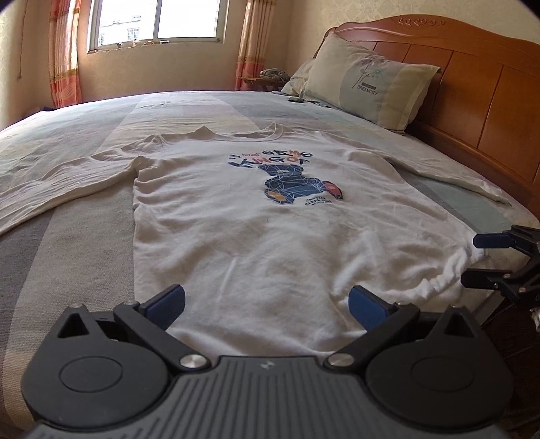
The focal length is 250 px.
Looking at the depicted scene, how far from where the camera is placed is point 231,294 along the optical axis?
170mm

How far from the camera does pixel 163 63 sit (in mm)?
1938

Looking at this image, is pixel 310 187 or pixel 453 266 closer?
pixel 453 266

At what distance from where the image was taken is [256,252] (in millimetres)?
208

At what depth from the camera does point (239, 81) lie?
2.20 m

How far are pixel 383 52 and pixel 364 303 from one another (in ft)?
4.78

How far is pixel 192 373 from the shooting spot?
0.184 ft

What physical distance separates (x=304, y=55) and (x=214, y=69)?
2.999 ft

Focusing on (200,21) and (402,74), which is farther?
(200,21)

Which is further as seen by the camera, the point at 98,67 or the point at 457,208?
the point at 98,67

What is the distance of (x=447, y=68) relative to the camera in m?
0.69

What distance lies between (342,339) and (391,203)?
0.24 meters

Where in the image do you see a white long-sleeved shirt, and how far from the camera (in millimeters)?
[253,236], 223 millimeters

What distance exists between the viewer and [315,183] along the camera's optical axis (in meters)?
0.33

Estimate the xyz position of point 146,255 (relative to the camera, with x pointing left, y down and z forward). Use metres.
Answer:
(0.097, 0.022, 0.187)

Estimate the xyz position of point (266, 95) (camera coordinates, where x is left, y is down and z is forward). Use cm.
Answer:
(0.7, -77.0, 132.3)

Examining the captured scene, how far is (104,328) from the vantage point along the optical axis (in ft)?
0.25

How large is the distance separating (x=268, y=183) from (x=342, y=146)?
0.944 feet

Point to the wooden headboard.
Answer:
(473, 84)
